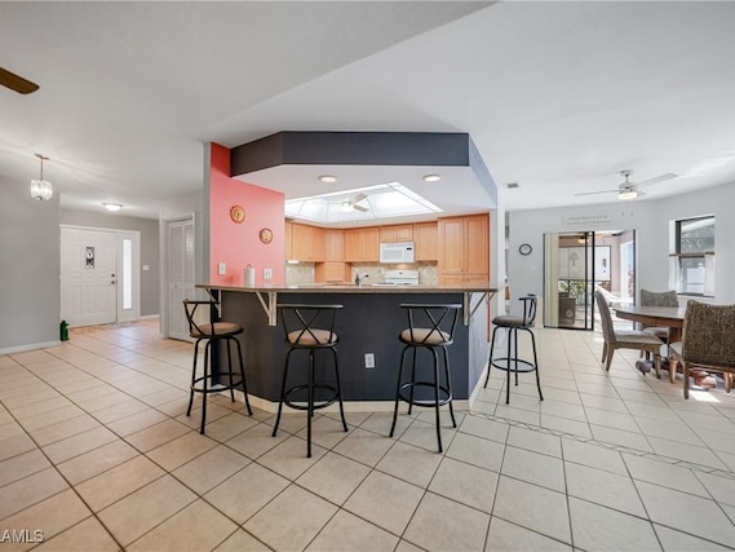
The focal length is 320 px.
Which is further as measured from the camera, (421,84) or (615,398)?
(615,398)

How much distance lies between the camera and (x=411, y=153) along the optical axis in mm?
2874

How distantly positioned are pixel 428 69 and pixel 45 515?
3.10 meters

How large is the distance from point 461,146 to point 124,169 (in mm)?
4052

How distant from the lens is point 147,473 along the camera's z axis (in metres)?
1.85

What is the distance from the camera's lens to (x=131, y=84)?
7.02ft

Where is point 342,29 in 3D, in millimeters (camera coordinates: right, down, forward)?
(-124, -1257, 1621)

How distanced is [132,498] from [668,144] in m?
5.09

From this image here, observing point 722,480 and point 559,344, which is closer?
point 722,480

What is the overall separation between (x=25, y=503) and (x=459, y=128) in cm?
368

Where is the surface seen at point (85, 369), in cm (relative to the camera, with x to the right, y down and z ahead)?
(-333, 110, 378)

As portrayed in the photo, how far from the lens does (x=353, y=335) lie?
2639 mm

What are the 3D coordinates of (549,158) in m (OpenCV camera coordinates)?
(2.03, -1.31, 3.54)

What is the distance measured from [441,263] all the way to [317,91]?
4053 millimetres

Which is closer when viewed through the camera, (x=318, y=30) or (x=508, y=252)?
(x=318, y=30)

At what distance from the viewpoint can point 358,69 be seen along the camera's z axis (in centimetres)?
192

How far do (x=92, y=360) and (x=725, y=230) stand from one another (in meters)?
8.92

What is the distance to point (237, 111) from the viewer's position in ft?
8.13

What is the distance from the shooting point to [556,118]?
8.44ft

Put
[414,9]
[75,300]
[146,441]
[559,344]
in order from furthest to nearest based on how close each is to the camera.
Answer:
[75,300] > [559,344] > [146,441] > [414,9]

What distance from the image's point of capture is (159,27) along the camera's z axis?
64.0 inches

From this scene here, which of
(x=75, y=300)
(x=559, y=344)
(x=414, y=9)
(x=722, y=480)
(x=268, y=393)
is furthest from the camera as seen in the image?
(x=75, y=300)

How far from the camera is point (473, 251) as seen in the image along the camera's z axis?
17.7ft
